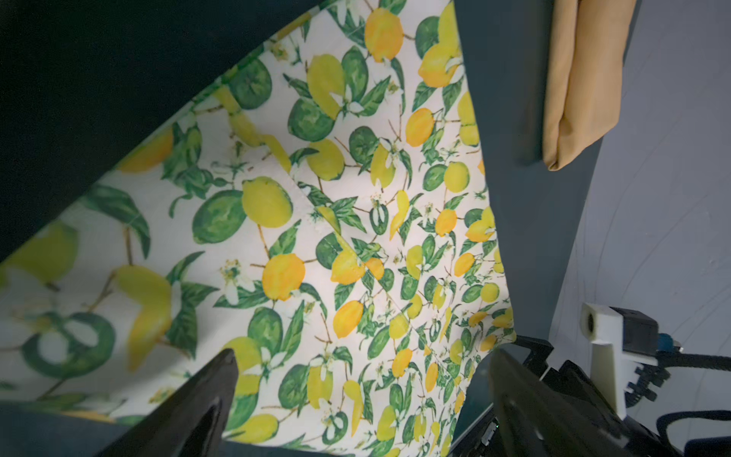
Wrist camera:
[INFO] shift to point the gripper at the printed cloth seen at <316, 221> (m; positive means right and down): -0.022, -0.029
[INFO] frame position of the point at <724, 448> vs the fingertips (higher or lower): lower
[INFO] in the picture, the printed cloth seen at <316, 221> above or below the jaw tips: above
